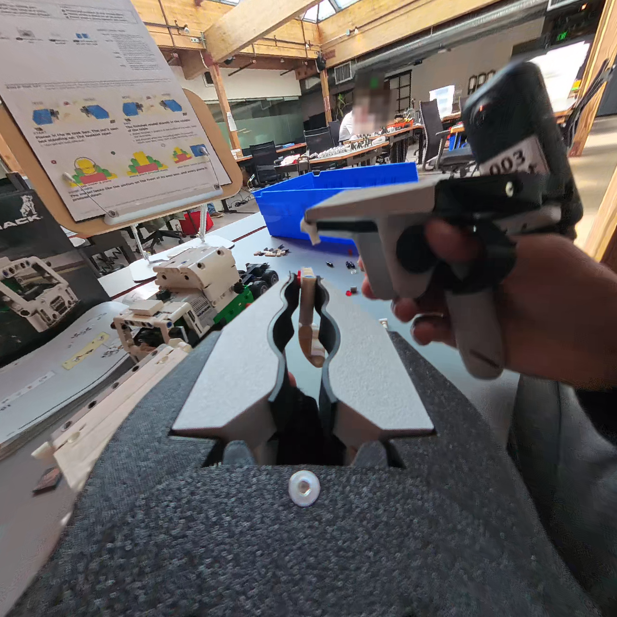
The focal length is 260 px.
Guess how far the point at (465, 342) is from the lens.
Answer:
It's roughly 15.9 cm from the lens.
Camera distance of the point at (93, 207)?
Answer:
Approximately 43.5 cm.
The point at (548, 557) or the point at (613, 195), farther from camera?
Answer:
The point at (613, 195).
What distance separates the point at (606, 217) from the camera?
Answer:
About 55.3 cm.
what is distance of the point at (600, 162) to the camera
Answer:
I'd say 312.7 cm.
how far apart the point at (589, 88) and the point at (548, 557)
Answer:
411.8 cm or so.
